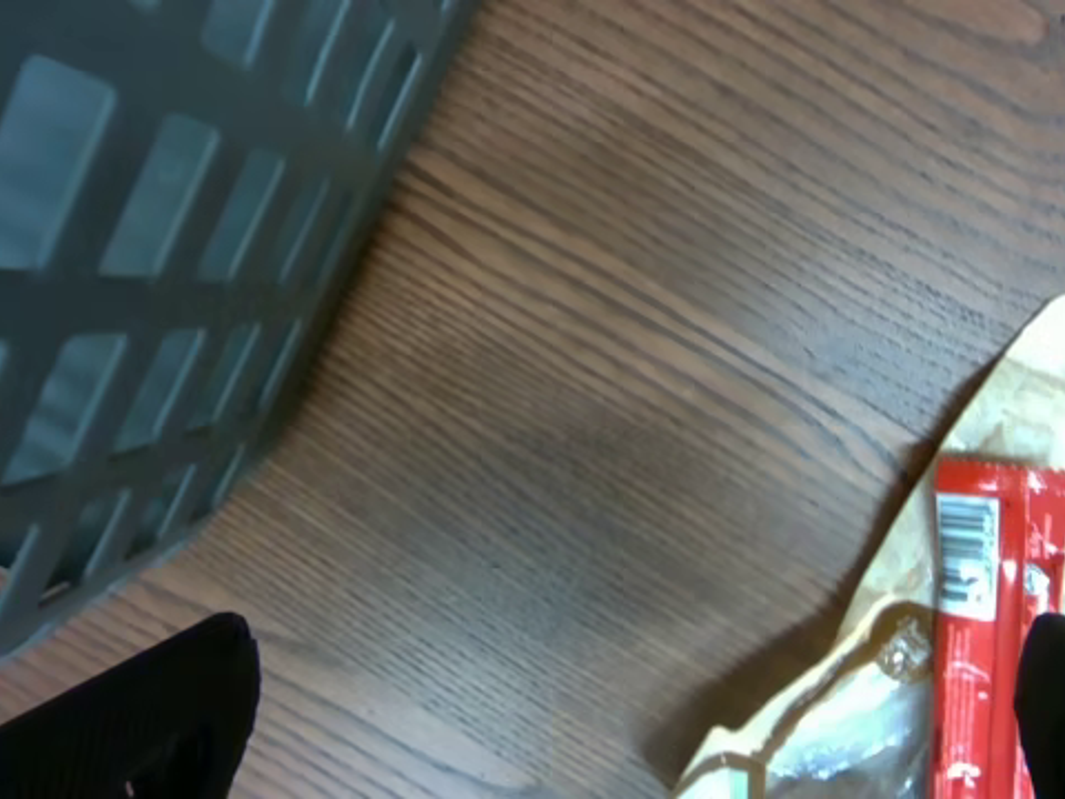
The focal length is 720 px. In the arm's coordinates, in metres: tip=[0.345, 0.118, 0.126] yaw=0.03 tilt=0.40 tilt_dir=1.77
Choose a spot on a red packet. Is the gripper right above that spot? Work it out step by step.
Red packet: pixel (1001, 502)
Spot straight below the gripper: (651, 480)
Gap right in the picture ≈ 0.096 m
Gap up in the picture ≈ 0.001 m
Picture right, in the arm's axes = (cos(yaw), sin(yaw)) = (cos(0.03), sin(0.03)) = (1.000, 0.030)
Picture up, in the arm's axes = (-sin(yaw), cos(yaw)) = (-0.030, 1.000)
Move = gap right · picture right + gap up · picture up = 0.096 · (1.000, 0.030) + 0.001 · (-0.030, 1.000) = (0.096, 0.004) m
New position = tip + move = (0.345, 0.118) + (0.096, 0.004) = (0.441, 0.122) m
Length of the move = √(0.096² + 0.004²) = 0.096 m
Lined up (within 0.02 m)? 0.096 ≥ 0.02, so no
